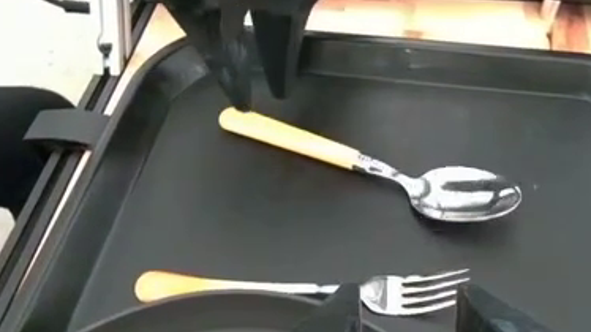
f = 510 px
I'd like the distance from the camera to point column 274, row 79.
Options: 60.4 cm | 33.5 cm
33.5 cm
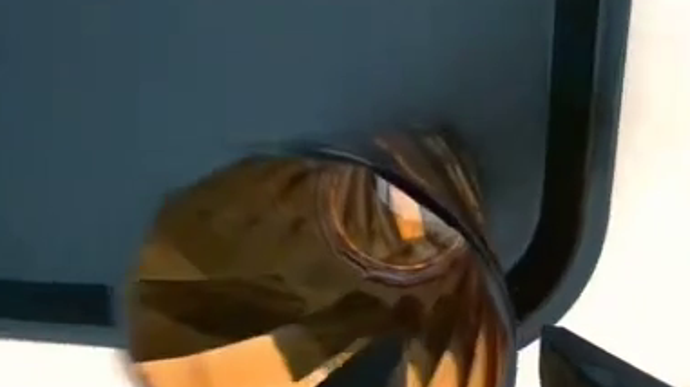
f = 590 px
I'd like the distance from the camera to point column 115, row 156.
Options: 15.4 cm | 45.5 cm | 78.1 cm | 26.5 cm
26.5 cm
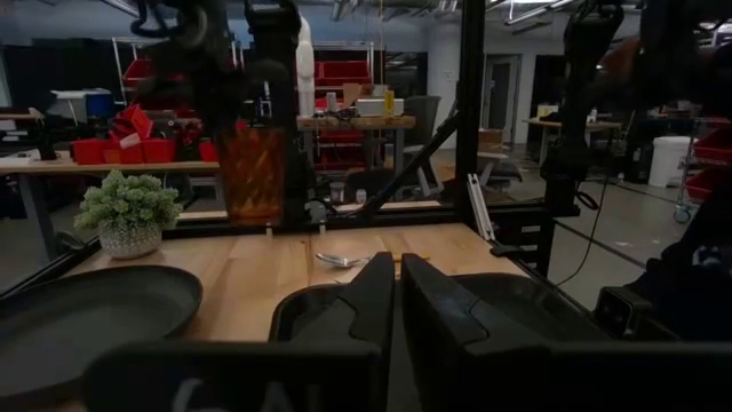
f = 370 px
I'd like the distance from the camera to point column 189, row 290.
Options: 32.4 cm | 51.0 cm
51.0 cm
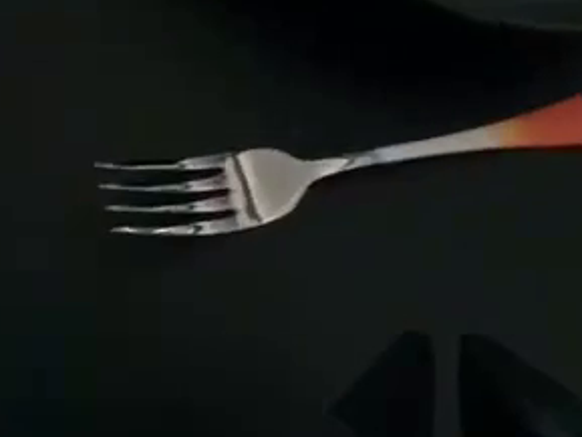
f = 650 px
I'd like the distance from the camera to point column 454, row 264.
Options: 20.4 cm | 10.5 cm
20.4 cm
